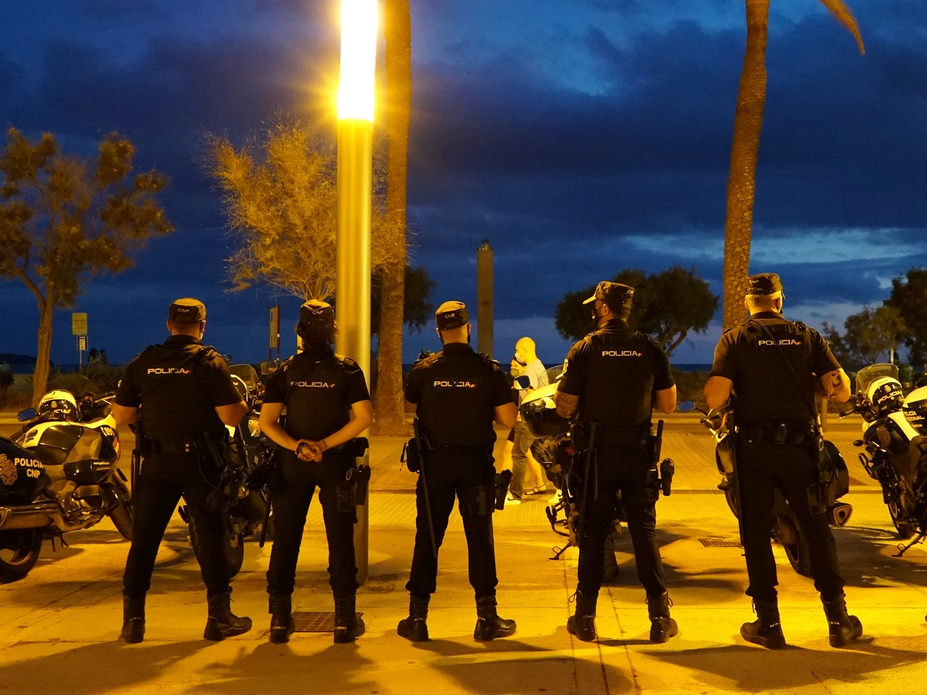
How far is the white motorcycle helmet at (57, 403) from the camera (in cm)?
840.6
